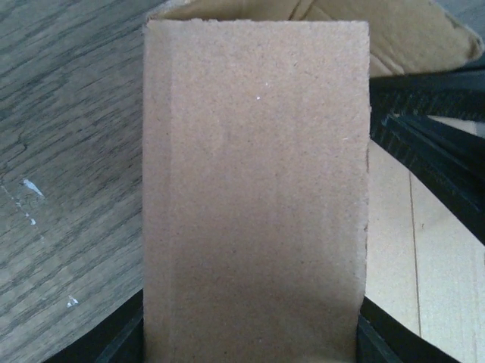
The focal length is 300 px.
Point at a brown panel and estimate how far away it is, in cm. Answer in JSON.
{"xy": [254, 189], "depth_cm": 6.2}
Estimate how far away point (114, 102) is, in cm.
15.2
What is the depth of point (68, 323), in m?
0.16
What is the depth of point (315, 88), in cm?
6.1
